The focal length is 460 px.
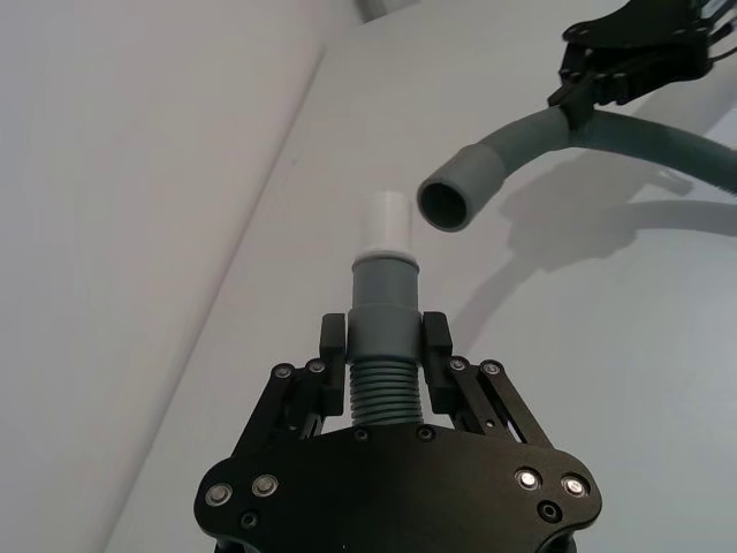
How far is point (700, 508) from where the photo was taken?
8.40 inches

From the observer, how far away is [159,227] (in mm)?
384

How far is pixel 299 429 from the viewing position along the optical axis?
0.414 ft

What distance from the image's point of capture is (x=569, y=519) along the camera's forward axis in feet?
0.297

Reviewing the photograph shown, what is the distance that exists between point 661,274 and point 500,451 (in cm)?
25.7

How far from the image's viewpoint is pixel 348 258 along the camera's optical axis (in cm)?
41.6

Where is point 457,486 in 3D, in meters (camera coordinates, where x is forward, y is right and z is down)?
(0.096, 0.019, 0.045)

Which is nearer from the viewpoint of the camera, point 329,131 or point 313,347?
point 313,347

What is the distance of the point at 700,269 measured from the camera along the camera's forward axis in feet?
0.949

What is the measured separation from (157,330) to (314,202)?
207 millimetres

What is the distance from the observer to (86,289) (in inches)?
12.31

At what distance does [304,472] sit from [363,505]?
1.5 cm

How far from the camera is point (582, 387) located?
27.0cm

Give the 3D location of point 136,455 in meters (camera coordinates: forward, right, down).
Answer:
(0.338, -0.174, 0.134)

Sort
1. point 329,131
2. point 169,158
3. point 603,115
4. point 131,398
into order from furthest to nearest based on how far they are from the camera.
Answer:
point 329,131 > point 169,158 > point 131,398 > point 603,115

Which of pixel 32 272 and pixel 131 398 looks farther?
pixel 131 398

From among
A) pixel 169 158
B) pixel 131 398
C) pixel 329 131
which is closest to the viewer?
pixel 131 398

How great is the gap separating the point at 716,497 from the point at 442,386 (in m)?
0.177

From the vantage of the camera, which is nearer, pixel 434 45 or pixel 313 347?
pixel 313 347

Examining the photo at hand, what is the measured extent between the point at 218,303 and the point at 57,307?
0.147 m

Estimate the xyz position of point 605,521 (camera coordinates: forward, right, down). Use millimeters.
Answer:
(222, 117, 120)

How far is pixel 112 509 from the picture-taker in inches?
12.35

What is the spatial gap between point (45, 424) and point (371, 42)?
66.4cm
